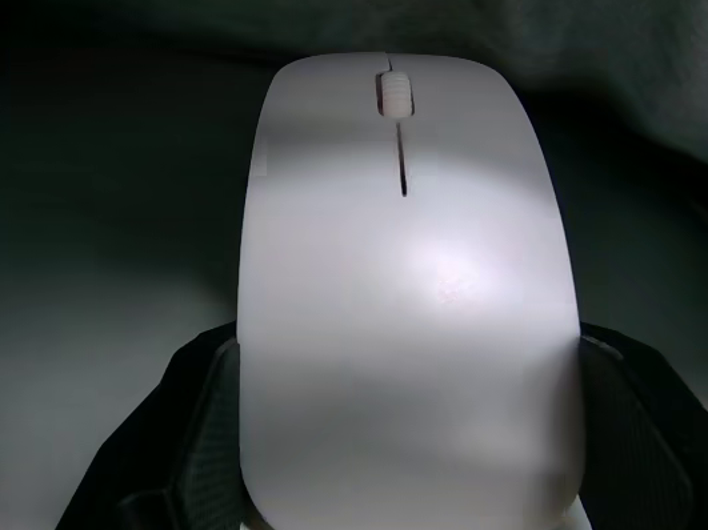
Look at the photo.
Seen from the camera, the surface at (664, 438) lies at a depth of 6.2 cm.
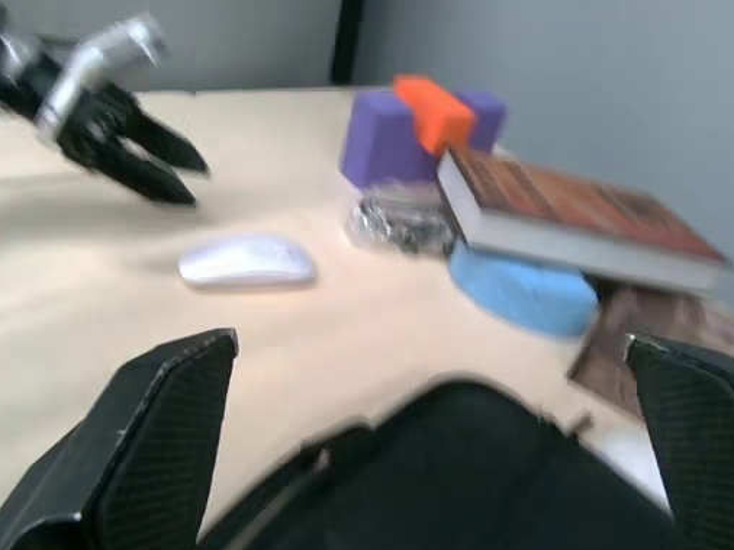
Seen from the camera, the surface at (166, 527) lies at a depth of 7.0 cm.
